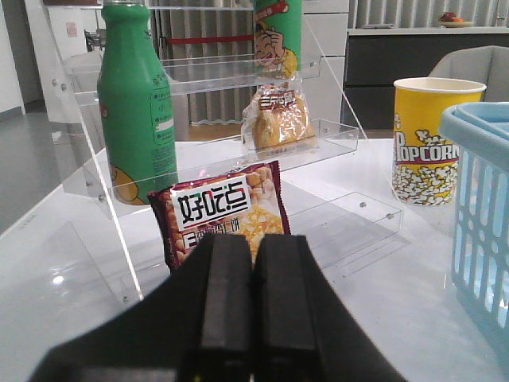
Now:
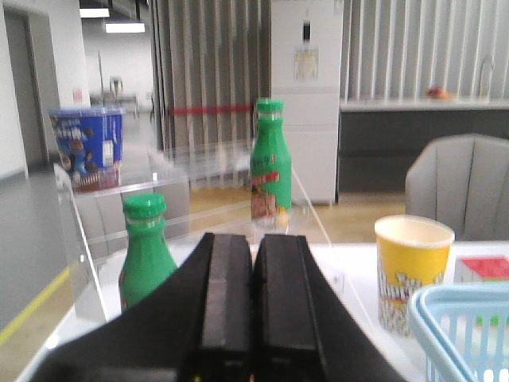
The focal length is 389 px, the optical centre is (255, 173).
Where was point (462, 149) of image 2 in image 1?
[480, 58]
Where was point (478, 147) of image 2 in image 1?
[497, 55]
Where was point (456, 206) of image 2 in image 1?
hidden
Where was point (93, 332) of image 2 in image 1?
on the gripper
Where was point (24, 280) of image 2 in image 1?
[26, 205]
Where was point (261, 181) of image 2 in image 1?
[266, 14]
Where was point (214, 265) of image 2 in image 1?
on the gripper
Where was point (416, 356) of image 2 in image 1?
[435, 218]
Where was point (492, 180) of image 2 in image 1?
out of view
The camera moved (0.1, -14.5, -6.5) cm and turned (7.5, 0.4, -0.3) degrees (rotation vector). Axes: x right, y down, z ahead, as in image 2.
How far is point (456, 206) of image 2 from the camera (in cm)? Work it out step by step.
In image 1: hidden, so can't triangulate
Depth ≈ 177.4 cm
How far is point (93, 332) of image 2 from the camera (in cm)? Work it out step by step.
In image 1: it moves with the camera, so can't triangulate
Depth ≈ 6.7 cm
